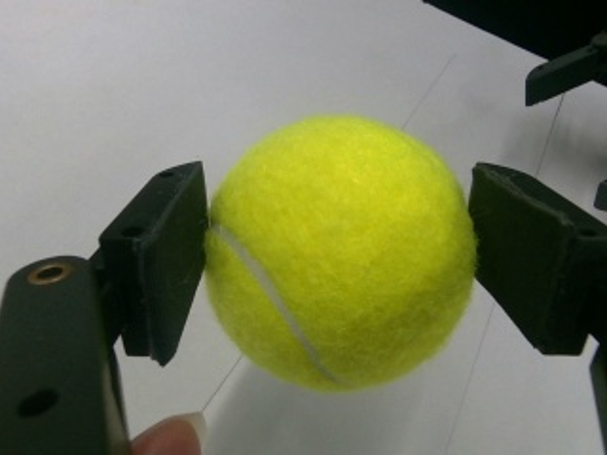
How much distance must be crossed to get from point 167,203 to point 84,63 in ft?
0.733

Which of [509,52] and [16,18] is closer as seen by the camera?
[16,18]

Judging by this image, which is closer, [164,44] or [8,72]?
[8,72]

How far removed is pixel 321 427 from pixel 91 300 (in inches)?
5.04

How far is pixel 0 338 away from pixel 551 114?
14.50 inches

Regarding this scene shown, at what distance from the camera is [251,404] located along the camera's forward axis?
0.164m

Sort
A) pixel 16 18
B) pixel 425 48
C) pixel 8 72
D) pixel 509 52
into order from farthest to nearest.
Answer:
pixel 509 52, pixel 425 48, pixel 16 18, pixel 8 72

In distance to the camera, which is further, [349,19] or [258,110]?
[349,19]

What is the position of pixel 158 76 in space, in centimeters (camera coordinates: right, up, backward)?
(-9.1, 9.4, -25.8)

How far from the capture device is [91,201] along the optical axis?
201 mm

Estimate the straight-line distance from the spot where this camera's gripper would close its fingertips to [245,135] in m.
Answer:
0.152

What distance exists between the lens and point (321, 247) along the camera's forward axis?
68 mm

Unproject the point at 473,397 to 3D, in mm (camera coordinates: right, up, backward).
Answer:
(76, -76, -183)

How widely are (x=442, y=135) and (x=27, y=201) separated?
247mm

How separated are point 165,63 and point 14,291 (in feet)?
0.774

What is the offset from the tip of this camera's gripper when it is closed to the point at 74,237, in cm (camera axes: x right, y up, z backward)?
(-11.1, -0.9, -8.1)

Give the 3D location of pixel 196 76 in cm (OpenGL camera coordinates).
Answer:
(-6.9, 9.7, -26.5)

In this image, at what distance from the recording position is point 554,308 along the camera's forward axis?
0.074 m

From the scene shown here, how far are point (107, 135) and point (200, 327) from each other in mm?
122

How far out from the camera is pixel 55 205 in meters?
0.197

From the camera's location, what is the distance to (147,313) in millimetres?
74

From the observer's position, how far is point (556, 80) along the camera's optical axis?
249mm

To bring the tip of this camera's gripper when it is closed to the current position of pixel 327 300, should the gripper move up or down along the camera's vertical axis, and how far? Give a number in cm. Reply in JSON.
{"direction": "down", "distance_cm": 1.7}

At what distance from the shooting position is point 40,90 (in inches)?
9.24

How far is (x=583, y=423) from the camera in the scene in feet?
0.609

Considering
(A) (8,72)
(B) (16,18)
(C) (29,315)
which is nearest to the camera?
(C) (29,315)

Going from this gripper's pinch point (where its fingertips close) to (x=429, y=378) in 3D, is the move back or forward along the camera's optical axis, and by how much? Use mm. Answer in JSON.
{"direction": "forward", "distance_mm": 77}
